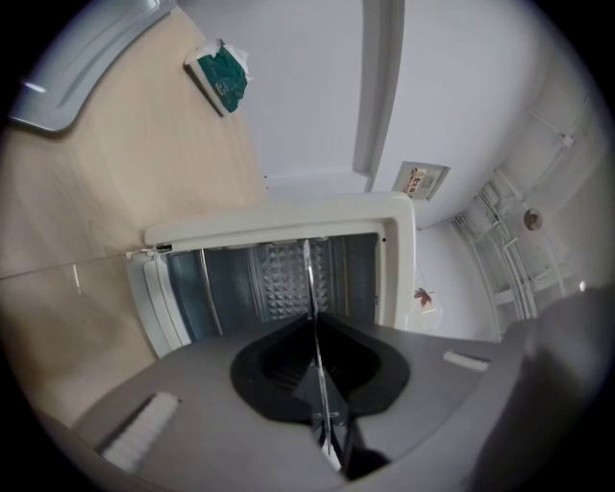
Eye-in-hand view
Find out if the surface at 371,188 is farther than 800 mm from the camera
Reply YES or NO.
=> YES
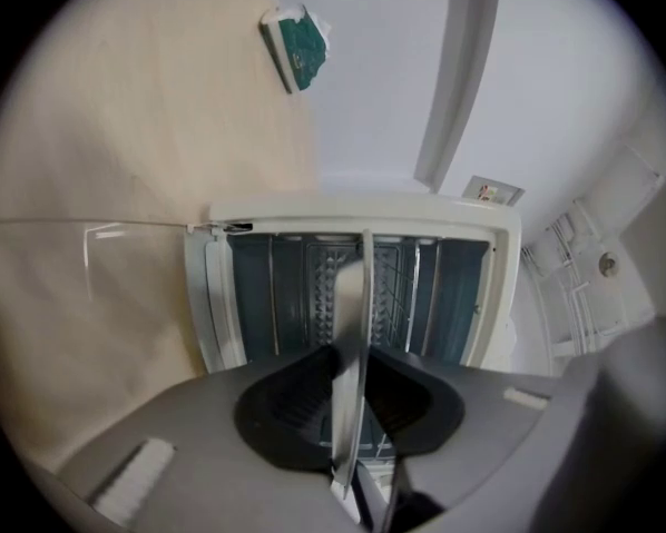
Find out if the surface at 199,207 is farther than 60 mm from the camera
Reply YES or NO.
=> YES
